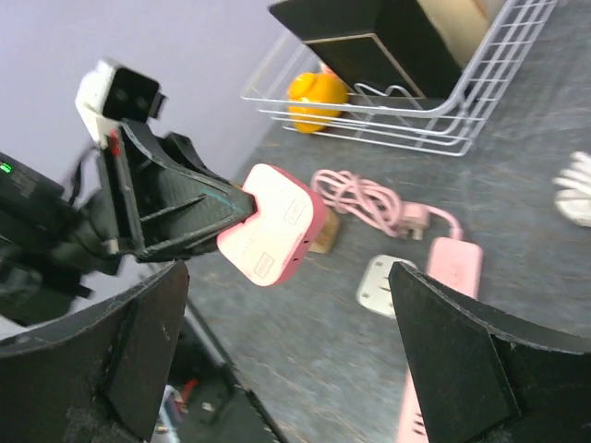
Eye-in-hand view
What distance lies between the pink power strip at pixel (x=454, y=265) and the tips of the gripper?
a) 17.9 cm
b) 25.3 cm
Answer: b
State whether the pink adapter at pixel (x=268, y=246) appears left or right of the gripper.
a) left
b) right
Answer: a
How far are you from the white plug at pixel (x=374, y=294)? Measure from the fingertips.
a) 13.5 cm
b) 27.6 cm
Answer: b
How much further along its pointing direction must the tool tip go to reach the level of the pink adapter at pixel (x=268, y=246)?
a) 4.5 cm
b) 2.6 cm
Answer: a
